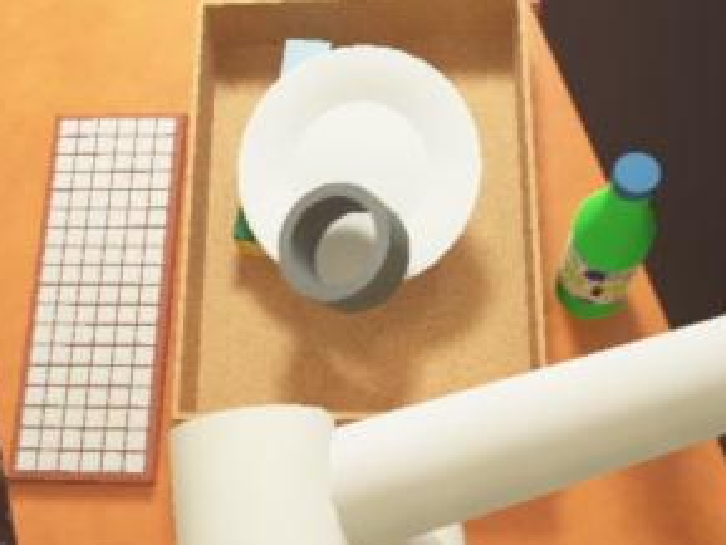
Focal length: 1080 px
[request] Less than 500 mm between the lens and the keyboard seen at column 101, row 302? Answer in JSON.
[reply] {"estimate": false}
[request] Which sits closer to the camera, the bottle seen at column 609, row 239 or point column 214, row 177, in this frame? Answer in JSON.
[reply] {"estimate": "bottle seen at column 609, row 239"}
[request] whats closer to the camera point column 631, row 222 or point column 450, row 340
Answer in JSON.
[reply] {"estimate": "point column 631, row 222"}
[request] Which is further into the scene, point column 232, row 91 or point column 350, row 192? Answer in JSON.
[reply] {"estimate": "point column 232, row 91"}
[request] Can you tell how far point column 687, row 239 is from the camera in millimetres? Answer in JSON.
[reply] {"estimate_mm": 1409}
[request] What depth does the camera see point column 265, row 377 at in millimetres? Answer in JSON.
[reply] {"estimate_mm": 948}
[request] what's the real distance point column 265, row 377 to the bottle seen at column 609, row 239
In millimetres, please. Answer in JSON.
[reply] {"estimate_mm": 324}
